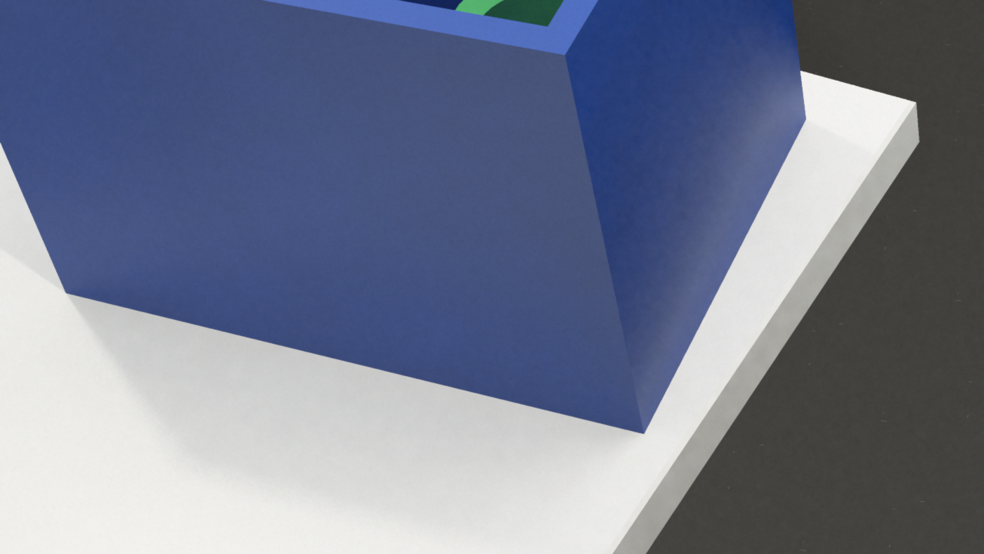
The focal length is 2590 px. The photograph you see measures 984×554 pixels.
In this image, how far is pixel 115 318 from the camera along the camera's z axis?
3.975 ft

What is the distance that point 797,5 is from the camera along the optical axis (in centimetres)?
261.8

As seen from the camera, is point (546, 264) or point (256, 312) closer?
point (546, 264)

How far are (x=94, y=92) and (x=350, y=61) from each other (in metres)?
0.14

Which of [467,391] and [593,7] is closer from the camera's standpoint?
[593,7]

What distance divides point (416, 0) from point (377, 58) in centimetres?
26.6

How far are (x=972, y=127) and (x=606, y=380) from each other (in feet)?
4.72

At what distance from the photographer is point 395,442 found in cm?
112.9

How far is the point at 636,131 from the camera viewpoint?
1.03 metres

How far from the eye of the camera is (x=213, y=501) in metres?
1.12

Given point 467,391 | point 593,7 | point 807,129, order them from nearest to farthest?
1. point 593,7
2. point 467,391
3. point 807,129

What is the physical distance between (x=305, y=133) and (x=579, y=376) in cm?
15.7

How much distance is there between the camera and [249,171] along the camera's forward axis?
109.1cm

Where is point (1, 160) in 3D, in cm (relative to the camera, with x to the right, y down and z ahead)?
(-24.7, -5.9, 130.3)

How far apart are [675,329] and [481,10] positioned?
0.17m

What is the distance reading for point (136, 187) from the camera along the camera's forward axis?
113.7cm

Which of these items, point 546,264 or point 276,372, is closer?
point 546,264

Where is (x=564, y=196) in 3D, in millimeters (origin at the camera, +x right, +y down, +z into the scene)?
(28, -31, 1012)

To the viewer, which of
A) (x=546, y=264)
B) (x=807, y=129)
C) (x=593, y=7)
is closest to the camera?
(x=593, y=7)

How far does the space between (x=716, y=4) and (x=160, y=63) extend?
23.2 centimetres

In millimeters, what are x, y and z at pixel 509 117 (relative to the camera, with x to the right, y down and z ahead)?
(7, -61, 990)

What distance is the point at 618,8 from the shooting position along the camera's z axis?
98.7 centimetres

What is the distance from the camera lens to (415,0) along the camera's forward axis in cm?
126.0
